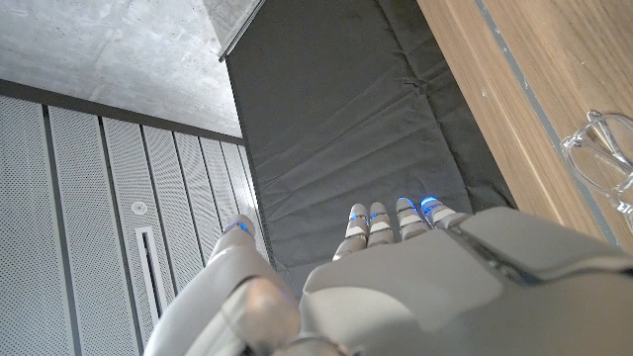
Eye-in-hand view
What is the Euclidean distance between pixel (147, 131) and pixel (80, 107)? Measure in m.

About 0.312 m, straight-line.

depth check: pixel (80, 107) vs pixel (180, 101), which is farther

That's pixel (180, 101).

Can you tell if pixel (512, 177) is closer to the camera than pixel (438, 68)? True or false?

True

